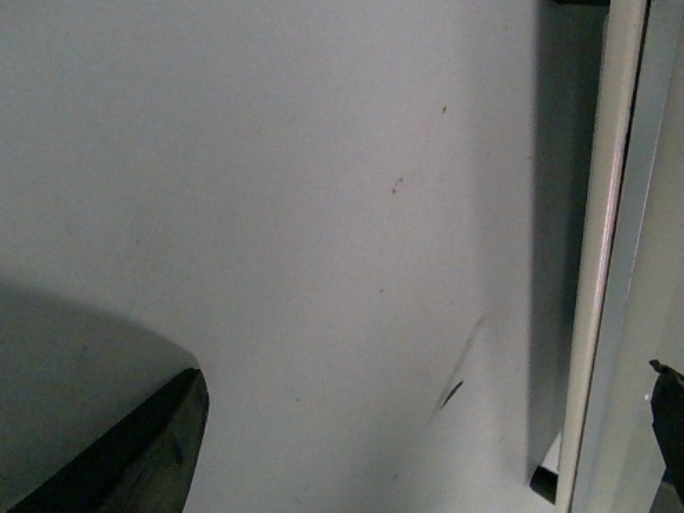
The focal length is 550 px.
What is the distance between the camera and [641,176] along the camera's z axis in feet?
0.467

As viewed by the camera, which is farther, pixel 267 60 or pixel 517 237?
pixel 517 237

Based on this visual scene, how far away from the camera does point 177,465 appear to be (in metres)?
0.089

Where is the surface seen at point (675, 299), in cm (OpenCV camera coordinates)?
(9.8, 1.3, 15.7)

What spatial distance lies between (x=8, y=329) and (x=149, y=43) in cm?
4.2

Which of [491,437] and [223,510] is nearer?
[223,510]

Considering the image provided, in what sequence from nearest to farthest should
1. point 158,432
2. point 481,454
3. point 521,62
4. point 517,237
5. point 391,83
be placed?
1. point 158,432
2. point 391,83
3. point 521,62
4. point 517,237
5. point 481,454

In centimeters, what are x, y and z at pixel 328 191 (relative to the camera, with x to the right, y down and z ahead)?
(-0.3, -1.3, 10.8)

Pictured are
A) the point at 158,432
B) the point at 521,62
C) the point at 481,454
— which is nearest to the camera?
the point at 158,432

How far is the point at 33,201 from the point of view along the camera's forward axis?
7.0cm

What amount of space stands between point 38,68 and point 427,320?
0.117 meters

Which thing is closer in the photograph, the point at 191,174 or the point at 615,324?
the point at 191,174

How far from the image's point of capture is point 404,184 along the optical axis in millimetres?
126

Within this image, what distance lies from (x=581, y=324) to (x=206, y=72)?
153 millimetres

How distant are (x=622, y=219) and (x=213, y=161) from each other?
120 mm

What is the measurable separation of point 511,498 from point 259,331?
26.7 centimetres

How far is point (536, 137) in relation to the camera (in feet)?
0.570

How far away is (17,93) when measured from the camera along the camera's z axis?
6.5cm

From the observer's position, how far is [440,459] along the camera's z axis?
0.202 metres

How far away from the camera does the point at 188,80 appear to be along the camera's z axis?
8.0 cm

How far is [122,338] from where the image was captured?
85mm

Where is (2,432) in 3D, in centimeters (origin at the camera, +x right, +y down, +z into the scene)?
(-4.6, 2.4, 7.7)
